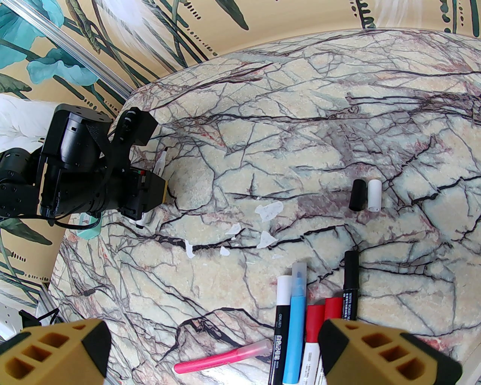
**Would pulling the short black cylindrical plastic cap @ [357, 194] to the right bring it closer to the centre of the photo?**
no

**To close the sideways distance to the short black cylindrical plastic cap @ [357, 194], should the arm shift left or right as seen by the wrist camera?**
right

